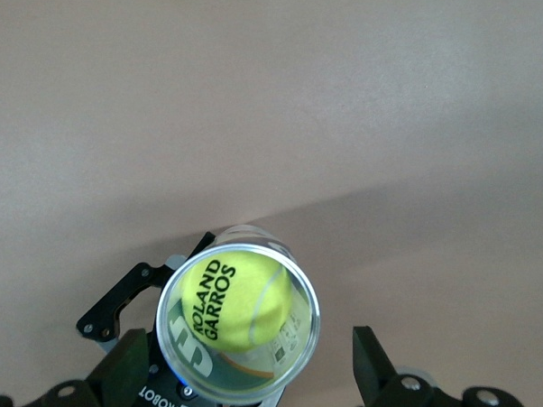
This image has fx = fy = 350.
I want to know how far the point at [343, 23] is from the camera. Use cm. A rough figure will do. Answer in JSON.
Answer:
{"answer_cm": 34}
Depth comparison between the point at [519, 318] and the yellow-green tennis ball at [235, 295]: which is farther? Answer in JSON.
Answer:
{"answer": "point at [519, 318]"}
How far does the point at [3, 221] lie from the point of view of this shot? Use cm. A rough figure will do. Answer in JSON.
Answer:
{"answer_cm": 36}
